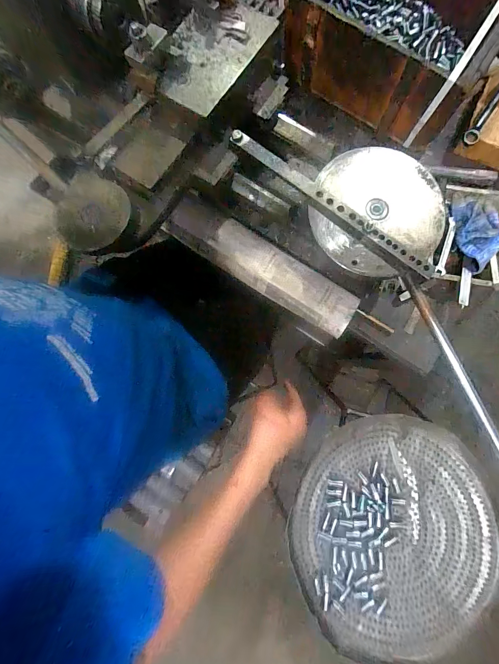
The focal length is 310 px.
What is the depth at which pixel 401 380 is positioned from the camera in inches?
23.86

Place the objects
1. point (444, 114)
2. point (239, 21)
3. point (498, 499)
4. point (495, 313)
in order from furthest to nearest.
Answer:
point (495, 313) > point (498, 499) > point (444, 114) > point (239, 21)

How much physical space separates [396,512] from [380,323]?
36.5cm

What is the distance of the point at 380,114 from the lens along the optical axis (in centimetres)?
50.3

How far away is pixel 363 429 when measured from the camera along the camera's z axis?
0.622 metres

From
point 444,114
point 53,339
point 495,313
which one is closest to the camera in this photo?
point 53,339

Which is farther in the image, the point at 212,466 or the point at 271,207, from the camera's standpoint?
the point at 212,466

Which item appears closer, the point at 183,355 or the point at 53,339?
the point at 53,339

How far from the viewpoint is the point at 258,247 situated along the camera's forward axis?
525 millimetres

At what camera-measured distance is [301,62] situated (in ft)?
1.646

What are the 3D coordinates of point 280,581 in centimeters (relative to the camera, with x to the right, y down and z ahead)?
(12.4, 86.1, 120.5)

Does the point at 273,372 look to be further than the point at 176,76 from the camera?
Yes

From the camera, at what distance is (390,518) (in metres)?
0.602

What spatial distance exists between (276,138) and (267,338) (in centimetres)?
37.3

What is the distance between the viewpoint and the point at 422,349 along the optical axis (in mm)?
528

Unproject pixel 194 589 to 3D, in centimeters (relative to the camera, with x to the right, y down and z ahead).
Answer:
(-18.1, 91.5, 128.3)

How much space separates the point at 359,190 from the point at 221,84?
0.231 meters

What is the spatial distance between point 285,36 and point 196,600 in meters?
1.675

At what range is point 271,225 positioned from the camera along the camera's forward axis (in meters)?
0.540

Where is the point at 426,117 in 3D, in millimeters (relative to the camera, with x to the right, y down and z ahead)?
(304, -366, 460)

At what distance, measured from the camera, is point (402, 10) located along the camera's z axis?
478 millimetres

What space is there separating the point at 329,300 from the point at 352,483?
36.4cm

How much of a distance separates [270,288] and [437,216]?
0.277m
